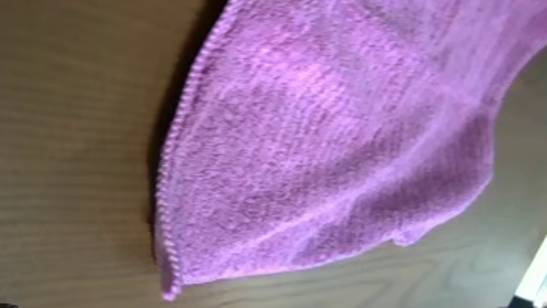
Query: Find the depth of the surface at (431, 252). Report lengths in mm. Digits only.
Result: 481
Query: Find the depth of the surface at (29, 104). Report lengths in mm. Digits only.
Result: 143
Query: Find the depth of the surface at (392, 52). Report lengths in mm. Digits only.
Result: 262
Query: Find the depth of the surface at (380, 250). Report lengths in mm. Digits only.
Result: 389
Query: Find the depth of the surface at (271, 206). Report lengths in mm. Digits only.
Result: 239
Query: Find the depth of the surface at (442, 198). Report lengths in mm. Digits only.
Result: 352
